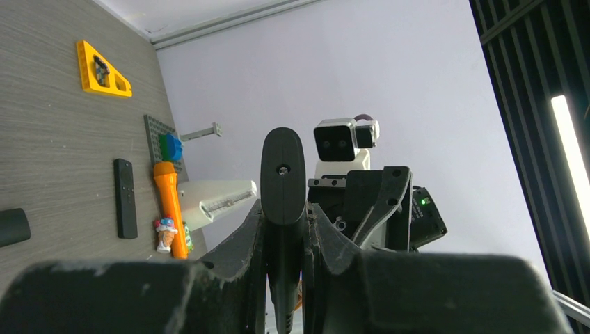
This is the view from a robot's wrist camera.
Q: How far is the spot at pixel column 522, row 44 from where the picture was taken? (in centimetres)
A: ~220.4 centimetres.
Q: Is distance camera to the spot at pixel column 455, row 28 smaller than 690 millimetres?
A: Nope.
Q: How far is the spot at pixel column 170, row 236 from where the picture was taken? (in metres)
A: ~0.632 metres.
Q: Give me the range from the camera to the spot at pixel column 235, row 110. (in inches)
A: ~35.6 inches.
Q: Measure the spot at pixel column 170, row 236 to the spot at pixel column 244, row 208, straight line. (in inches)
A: ~11.5 inches.
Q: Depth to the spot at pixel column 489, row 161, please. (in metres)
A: ~0.863 metres.
